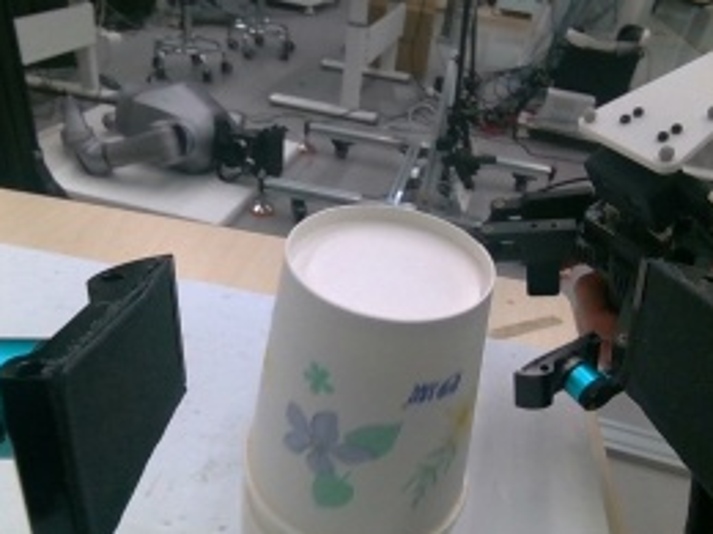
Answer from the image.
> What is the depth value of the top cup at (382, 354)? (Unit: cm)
Around 13.5 cm
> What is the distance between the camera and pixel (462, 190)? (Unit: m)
Around 1.869 m
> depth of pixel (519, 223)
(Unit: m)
Around 0.321 m
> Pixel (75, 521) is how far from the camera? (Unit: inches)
Around 2.7 in
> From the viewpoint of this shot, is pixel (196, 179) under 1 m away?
Nope
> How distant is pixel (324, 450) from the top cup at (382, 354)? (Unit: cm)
Around 3.3 cm
